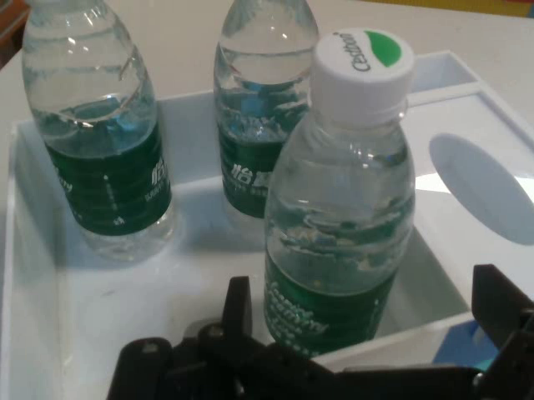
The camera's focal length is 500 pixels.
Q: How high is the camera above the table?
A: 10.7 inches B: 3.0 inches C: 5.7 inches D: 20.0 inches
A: A
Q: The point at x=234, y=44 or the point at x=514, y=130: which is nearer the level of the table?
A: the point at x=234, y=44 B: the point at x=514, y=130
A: B
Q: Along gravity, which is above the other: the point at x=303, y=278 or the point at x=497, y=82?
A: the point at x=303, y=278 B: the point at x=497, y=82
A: A
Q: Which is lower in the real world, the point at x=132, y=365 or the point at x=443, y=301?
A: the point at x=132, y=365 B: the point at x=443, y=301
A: B
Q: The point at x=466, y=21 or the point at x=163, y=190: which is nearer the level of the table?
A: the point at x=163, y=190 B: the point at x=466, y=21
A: B
